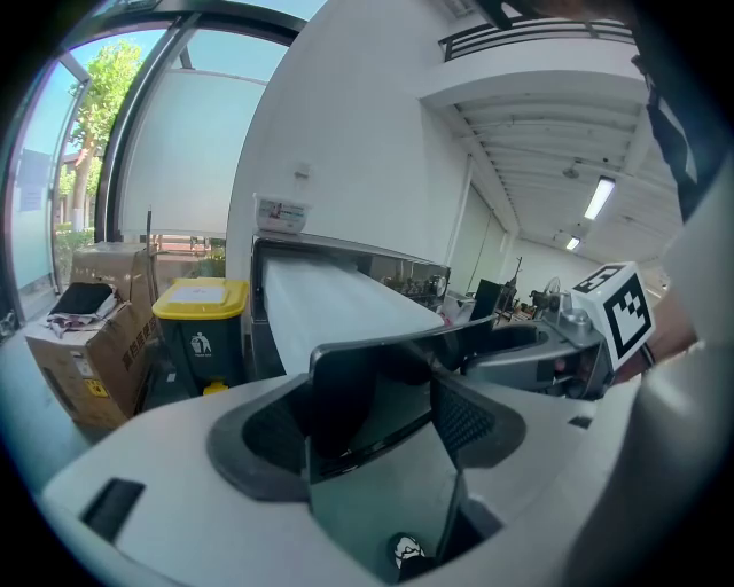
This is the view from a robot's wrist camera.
sensor-to-surface at [465, 184] distance (inches):
75.7
nearest to cam (the surface at [284, 284]|the surface at [413, 349]):
surface at [413, 349]
depth to the surface at [357, 229] (inches):
49.3
camera proximity the surface at [451, 433] vs the surface at [437, 251]:
surface at [451, 433]
the surface at [265, 145] z distance from camera (inches):
27.3
